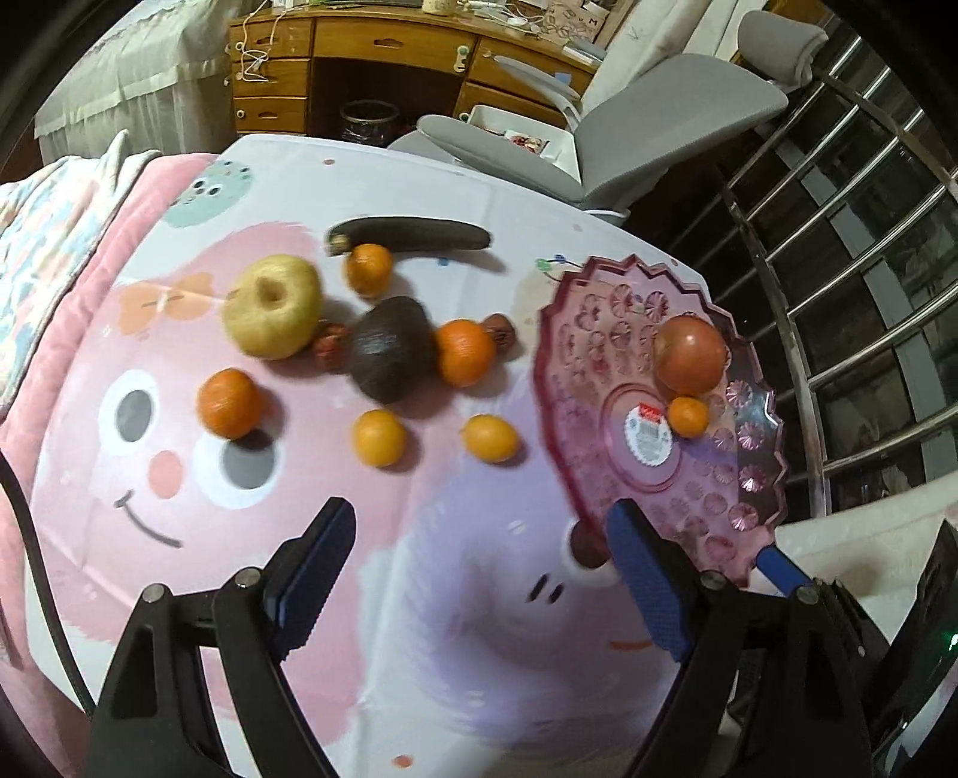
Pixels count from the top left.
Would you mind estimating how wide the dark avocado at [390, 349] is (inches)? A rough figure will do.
~2 inches
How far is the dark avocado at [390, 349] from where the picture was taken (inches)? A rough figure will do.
~8 inches
